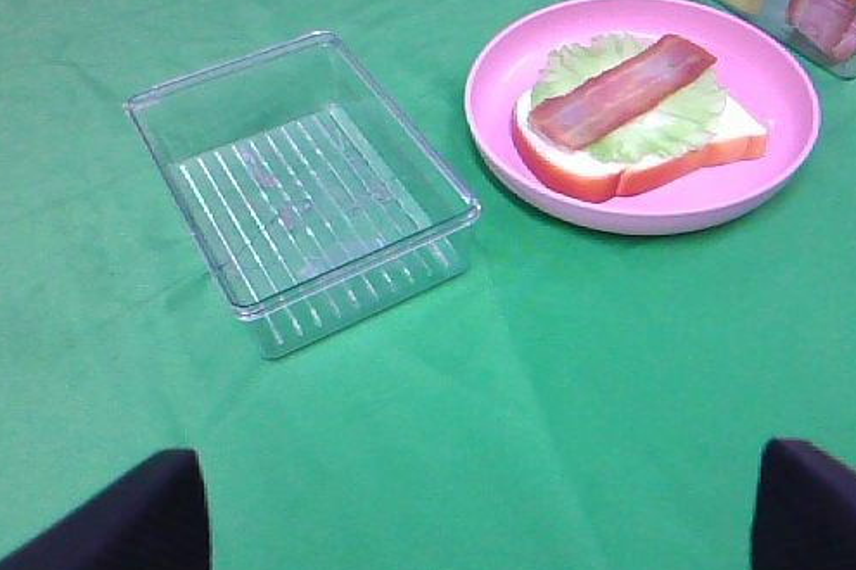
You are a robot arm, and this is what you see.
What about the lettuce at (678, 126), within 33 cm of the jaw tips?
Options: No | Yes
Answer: No
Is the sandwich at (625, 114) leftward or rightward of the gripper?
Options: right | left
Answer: right
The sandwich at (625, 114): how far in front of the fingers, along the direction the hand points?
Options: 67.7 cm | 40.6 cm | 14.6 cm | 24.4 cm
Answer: 40.6 cm
